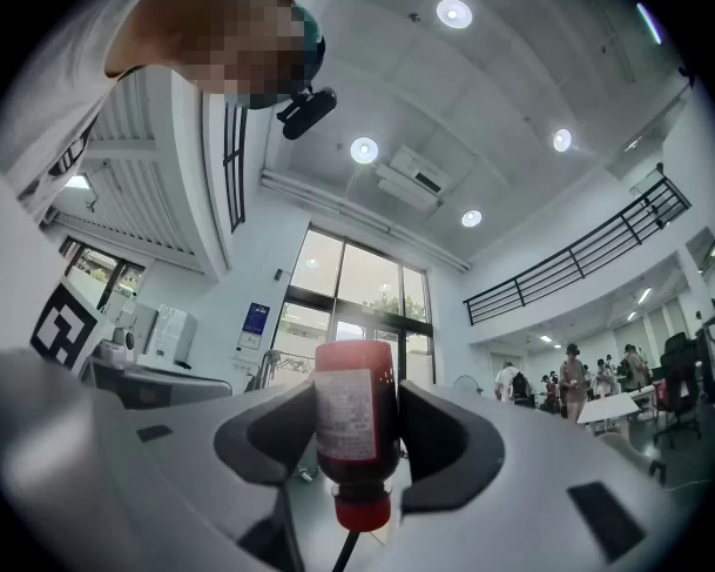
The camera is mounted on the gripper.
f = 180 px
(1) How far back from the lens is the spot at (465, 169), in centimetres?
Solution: 371.0
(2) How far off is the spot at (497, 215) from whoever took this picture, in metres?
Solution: 4.310
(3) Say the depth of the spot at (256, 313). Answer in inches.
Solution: 98.8
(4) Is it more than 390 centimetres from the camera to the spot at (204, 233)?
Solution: no
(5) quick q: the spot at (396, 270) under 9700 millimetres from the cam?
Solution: yes
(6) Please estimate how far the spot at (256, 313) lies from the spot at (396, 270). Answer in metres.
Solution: 3.466
